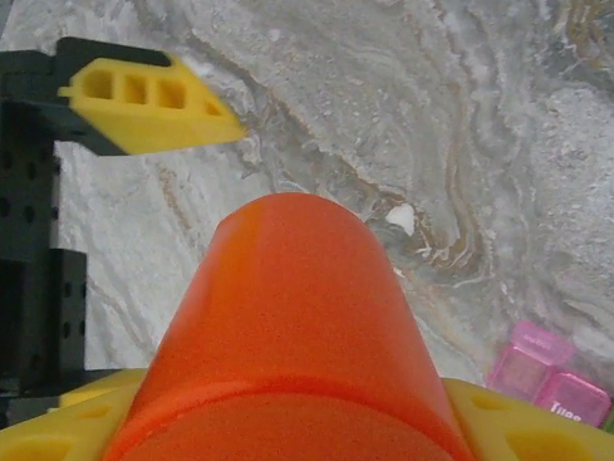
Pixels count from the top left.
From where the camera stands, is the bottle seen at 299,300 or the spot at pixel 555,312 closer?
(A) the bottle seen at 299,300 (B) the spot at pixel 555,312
A
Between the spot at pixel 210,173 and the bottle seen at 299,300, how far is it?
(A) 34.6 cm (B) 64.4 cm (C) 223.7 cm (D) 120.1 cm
A
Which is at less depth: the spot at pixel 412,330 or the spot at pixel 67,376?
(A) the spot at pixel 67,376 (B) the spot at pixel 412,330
B
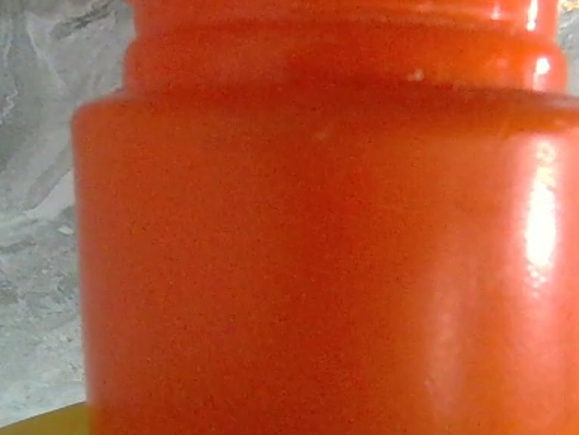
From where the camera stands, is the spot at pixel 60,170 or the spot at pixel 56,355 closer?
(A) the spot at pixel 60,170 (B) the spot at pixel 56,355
A
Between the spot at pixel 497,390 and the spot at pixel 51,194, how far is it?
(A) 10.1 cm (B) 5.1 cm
A
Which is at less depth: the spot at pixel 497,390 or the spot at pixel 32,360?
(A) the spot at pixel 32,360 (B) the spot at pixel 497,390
B
